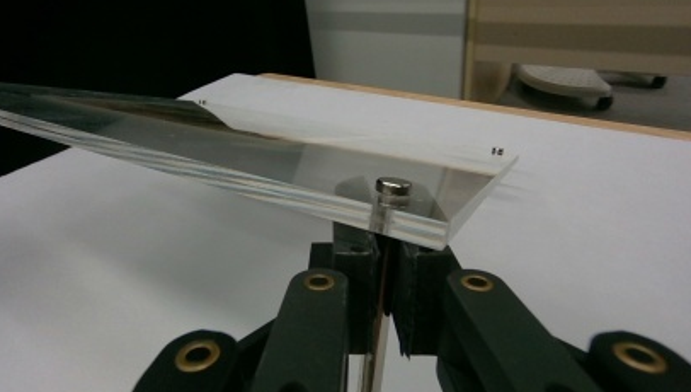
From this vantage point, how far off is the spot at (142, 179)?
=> 14.4 inches
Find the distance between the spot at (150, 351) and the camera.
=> 8.1 inches
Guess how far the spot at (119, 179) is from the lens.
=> 14.6 inches
